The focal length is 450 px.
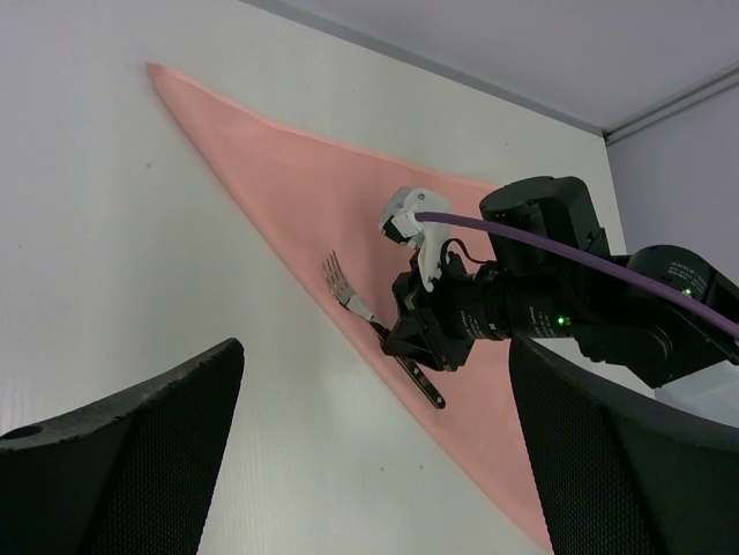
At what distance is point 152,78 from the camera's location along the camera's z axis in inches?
15.95

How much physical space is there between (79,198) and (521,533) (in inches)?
23.06

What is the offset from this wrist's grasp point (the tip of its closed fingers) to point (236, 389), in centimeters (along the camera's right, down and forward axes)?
(-4.2, 1.5, -0.9)

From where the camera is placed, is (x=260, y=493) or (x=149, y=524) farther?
(x=260, y=493)

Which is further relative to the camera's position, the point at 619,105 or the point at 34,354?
the point at 619,105

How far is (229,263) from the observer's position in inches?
16.27

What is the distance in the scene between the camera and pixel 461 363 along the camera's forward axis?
40.8 centimetres

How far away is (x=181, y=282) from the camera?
0.39 meters

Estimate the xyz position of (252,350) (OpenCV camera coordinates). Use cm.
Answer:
(-11.2, 6.4, 40.9)

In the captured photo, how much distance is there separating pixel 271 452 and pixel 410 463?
15.4 cm

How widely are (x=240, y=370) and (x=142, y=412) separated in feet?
0.20

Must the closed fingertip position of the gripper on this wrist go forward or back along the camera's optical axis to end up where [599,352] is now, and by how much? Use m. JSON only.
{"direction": "forward", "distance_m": 0.155}

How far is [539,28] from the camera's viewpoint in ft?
1.93

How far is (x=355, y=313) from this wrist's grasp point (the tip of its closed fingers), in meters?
0.33

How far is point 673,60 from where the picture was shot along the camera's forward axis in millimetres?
684

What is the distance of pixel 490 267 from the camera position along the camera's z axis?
36.5cm

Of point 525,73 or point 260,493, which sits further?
point 525,73

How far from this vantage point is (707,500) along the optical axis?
0.06 m

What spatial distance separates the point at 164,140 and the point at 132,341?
18.0cm

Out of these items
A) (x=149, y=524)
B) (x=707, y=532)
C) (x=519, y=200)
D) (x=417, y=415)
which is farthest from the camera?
(x=417, y=415)

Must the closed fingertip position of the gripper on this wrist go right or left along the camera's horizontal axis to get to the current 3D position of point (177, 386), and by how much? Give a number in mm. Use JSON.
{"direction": "left", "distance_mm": 42}

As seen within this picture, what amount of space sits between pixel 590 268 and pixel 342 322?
24.8cm

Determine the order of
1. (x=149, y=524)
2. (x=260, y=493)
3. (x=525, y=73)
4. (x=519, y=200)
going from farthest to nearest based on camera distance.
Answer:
(x=525, y=73) > (x=260, y=493) > (x=519, y=200) > (x=149, y=524)

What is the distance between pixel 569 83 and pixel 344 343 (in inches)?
22.35

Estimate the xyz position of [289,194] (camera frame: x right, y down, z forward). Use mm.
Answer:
(-88, -86, 460)

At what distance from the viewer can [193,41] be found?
43.7cm

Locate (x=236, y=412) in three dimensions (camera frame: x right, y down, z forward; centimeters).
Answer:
(-12.1, 11.4, 39.1)
